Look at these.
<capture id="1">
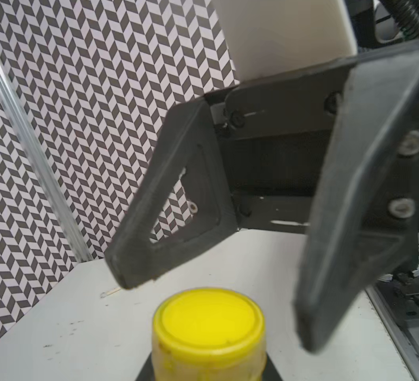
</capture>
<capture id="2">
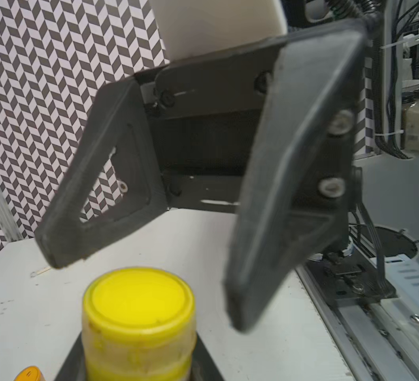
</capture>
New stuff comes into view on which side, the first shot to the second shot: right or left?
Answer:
right
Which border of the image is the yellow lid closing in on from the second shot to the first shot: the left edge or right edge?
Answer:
right edge
